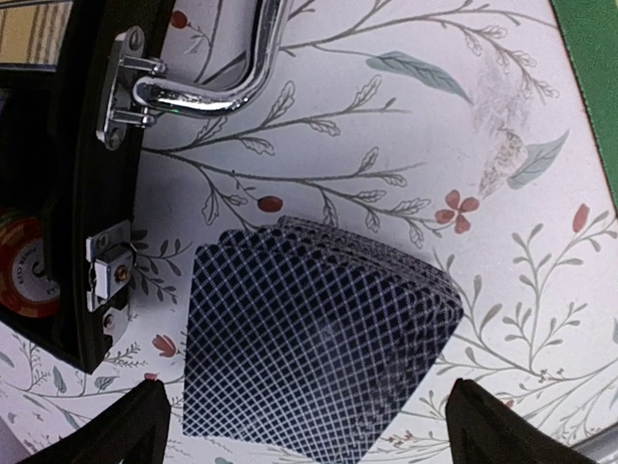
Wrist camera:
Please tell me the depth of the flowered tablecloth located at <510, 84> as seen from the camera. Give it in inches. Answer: 3.6 inches
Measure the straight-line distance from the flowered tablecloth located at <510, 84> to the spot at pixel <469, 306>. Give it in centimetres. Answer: 8.0 centimetres
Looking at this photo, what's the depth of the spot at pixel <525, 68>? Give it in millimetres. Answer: 89 millimetres
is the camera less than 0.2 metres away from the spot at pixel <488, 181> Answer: yes
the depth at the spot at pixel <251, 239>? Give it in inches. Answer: 3.4 inches
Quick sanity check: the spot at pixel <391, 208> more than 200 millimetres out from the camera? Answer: no
